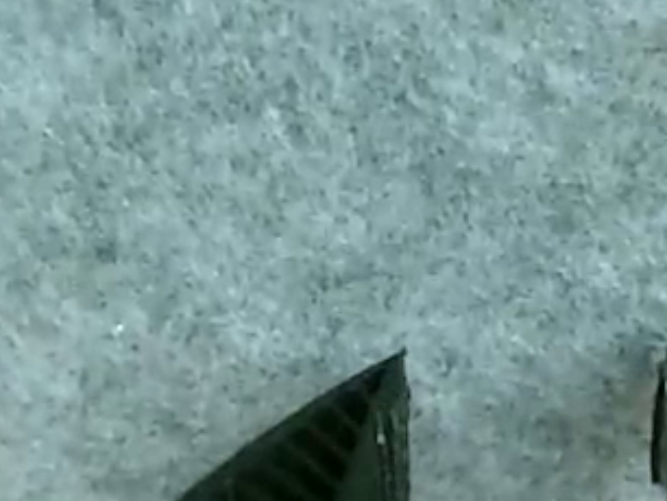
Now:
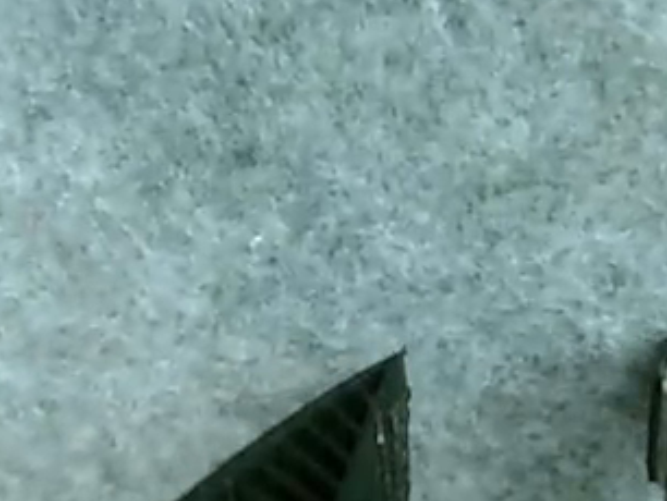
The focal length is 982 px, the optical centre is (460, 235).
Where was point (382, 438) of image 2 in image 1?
on the gripper
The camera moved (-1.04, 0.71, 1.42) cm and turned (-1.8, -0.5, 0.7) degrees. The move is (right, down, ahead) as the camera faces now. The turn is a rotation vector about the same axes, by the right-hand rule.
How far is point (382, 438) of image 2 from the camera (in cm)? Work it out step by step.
In image 1: it moves with the camera, so can't triangulate
Depth ≈ 11.6 cm
